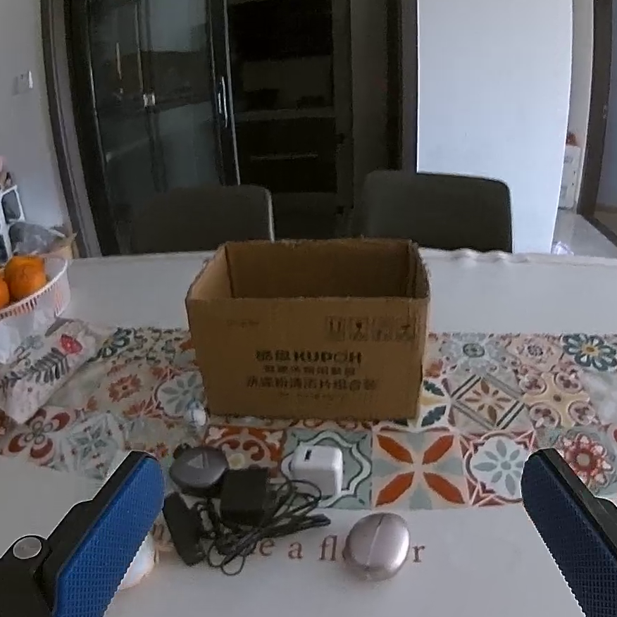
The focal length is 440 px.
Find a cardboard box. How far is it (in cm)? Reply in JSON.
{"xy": [310, 331], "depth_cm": 40.1}
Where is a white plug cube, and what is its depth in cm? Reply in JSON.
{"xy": [312, 466], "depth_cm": 36.6}
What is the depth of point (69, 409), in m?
0.482
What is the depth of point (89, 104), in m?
1.519
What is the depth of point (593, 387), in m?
0.493
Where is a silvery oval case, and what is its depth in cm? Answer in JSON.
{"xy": [377, 546], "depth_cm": 31.3}
